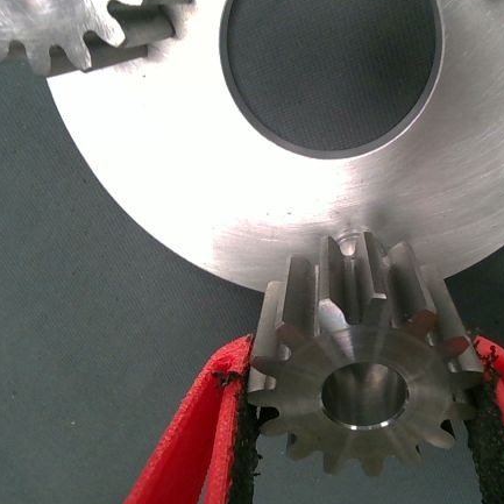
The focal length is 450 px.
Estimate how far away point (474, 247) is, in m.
0.12
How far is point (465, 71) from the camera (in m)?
0.10
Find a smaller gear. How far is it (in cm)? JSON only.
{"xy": [366, 361], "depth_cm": 7.6}
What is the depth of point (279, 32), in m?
0.10
